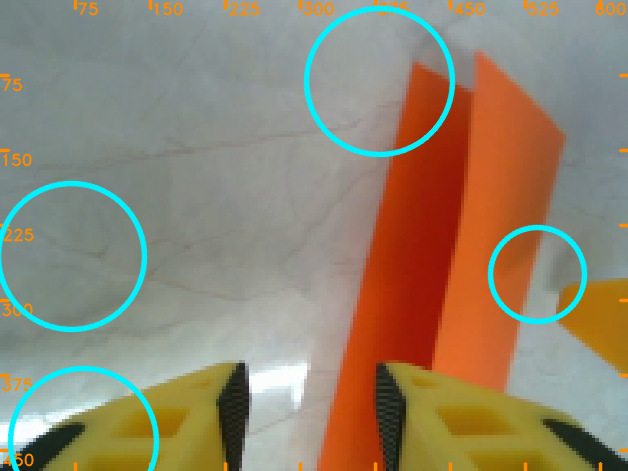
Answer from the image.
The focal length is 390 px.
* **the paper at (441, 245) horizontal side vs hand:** Right
